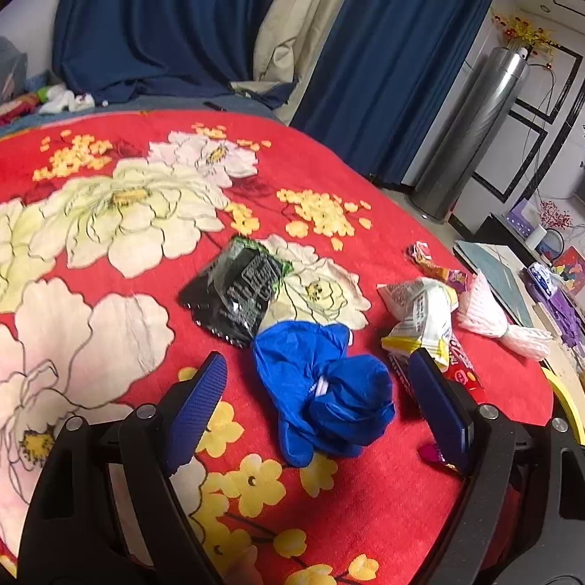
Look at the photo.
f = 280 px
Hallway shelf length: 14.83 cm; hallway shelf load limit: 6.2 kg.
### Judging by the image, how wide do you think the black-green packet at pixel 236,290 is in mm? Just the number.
42

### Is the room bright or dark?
Fairly bright

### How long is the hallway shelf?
The hallway shelf is 14.83 cm long.

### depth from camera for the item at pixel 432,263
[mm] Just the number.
296

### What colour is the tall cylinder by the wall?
Silver-grey

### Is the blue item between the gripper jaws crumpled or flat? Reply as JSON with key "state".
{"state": "crumpled"}

